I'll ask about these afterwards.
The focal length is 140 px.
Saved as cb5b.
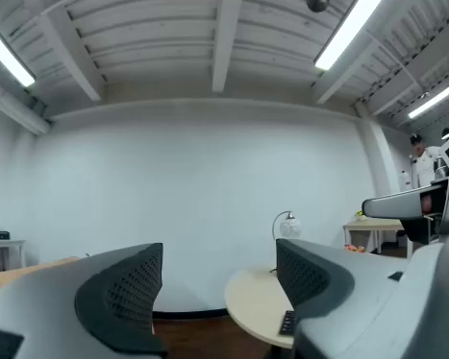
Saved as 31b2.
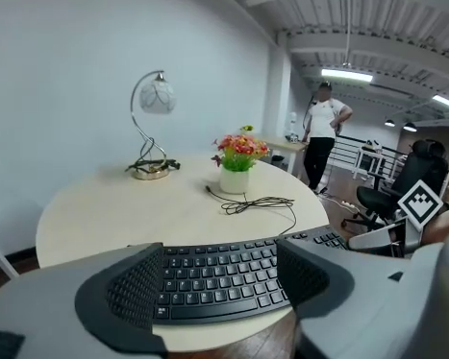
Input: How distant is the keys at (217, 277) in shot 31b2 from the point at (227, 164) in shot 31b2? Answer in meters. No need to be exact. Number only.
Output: 0.3
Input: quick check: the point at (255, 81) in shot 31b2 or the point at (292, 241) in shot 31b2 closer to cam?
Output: point at (292, 241) in shot 31b2
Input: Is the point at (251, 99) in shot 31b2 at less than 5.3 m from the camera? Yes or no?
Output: yes
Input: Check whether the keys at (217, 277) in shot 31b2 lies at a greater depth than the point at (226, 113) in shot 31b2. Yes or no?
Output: no
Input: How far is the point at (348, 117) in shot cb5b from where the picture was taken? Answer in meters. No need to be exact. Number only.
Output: 2.3
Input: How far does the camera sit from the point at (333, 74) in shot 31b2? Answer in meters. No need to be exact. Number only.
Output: 2.6
